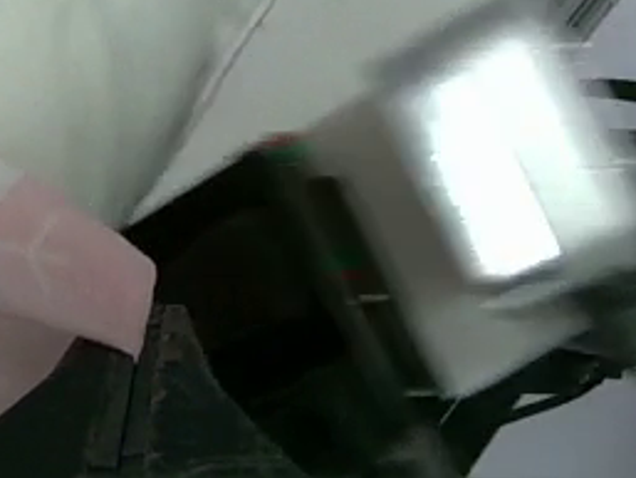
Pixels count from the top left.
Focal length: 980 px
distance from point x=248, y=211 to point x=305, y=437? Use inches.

1.7

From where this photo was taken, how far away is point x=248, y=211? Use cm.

18.8

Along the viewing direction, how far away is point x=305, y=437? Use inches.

7.4

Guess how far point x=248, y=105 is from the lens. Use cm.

52.0

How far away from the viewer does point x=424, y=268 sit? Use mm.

191

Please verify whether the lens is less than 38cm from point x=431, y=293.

yes

